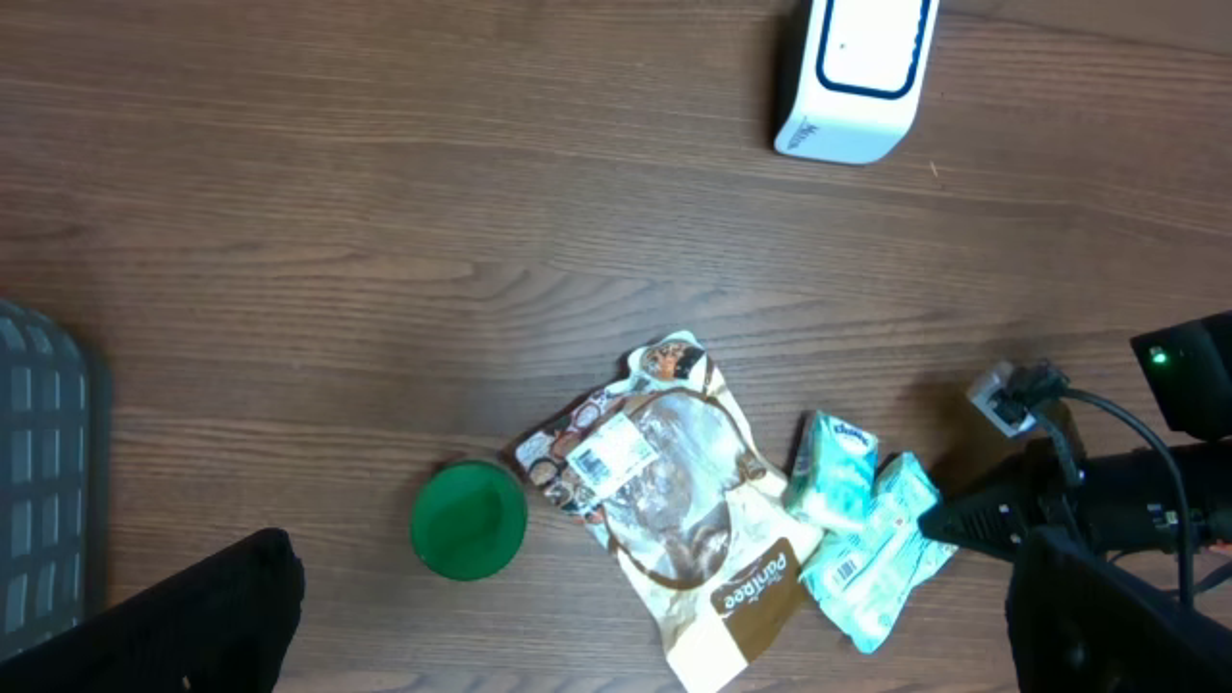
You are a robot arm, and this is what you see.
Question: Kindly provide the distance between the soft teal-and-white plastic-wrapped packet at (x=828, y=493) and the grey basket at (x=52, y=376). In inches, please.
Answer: roughly 18.6 in

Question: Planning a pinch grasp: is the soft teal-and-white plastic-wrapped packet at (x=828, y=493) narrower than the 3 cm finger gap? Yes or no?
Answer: no

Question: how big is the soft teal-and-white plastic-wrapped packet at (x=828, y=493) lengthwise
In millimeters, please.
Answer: roughly 74 mm

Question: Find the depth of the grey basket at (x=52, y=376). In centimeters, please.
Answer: roughly 34.5 cm

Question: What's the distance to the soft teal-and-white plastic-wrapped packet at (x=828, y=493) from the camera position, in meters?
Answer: roughly 0.424 m

